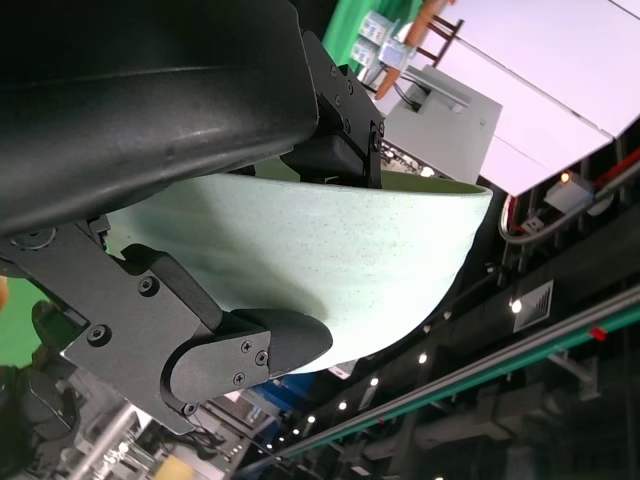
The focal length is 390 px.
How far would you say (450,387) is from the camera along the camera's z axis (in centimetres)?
420.7

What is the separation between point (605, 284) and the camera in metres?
3.509

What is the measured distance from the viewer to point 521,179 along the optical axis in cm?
216.4

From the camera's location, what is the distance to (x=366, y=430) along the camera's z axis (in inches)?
230.22

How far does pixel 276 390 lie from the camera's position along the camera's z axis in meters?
7.345

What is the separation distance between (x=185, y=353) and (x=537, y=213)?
5.076 metres

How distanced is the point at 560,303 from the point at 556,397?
34.42 inches

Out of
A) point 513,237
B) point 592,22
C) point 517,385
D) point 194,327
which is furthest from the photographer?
point 513,237

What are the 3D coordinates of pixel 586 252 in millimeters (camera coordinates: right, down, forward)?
(2396, 106, 3566)

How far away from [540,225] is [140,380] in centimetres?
510.2

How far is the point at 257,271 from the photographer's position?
11.6cm

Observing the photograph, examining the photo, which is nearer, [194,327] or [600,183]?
[194,327]

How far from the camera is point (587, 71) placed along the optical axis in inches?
64.51

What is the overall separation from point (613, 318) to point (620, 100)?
187.5 cm

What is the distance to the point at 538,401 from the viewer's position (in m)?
3.301

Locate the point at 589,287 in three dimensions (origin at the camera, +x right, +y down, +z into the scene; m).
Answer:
(2.449, 0.433, 3.600)

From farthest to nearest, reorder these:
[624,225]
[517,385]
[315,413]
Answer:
[315,413]
[517,385]
[624,225]

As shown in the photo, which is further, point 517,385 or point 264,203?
point 517,385

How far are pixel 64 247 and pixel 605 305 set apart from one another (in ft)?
11.745

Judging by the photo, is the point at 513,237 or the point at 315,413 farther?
the point at 315,413

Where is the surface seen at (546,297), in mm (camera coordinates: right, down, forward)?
(2103, 540, 3708)

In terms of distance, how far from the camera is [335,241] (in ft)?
0.360

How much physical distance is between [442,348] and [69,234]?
5.282 meters
